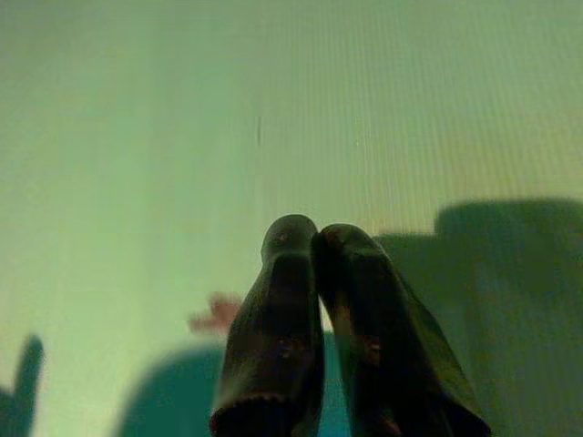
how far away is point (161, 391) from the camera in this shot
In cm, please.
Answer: 15.5 centimetres
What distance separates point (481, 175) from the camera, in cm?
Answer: 13.3 centimetres
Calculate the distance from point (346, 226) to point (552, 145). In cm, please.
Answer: 8.7 centimetres
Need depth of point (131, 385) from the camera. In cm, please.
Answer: 16.2 centimetres
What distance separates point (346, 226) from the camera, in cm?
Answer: 9.8 centimetres
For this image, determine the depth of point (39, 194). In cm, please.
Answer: 24.0 centimetres
